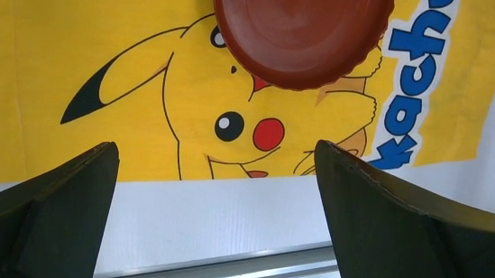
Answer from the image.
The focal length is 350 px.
**Question:** How far from the tips of my gripper is the cloth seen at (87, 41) in centimeters?
**Answer:** 18.4 centimeters

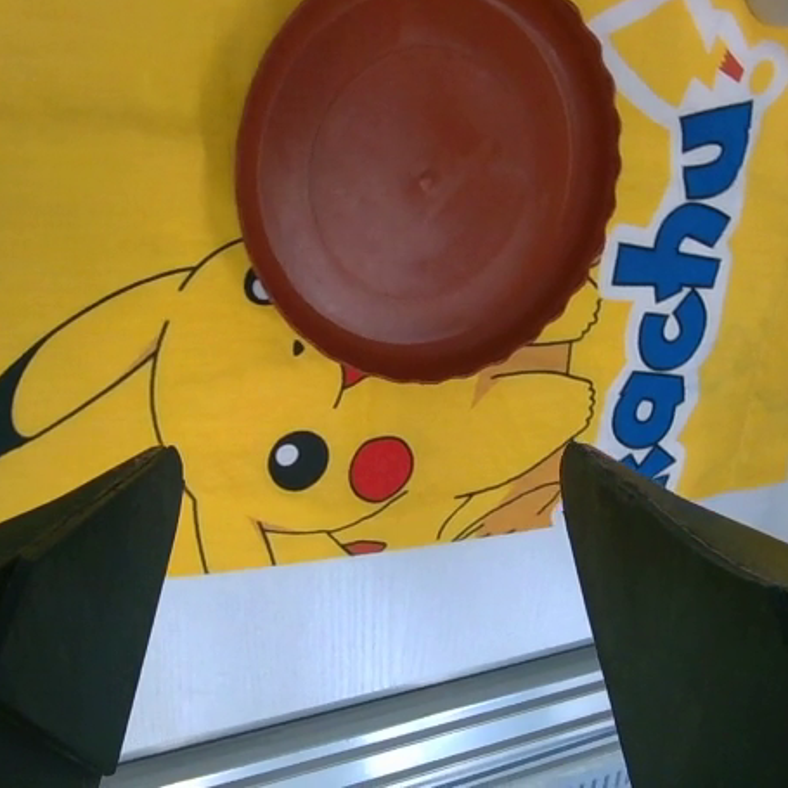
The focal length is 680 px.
**Question:** How far from the tips of my gripper is the cloth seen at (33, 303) in centimeters?
**Answer:** 17.7 centimeters

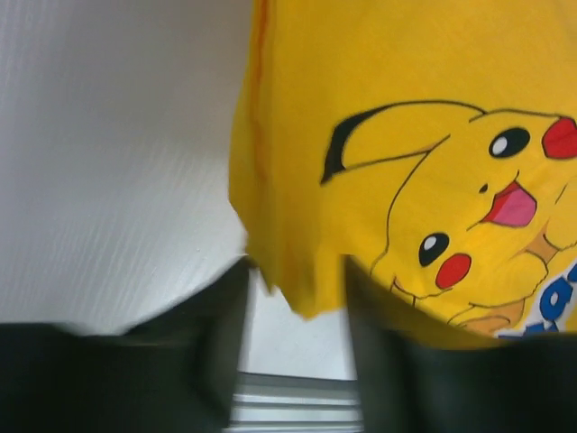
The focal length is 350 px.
**Question:** How far from the tips of my gripper is the cloth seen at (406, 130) in centimeters?
**Answer:** 10.4 centimeters

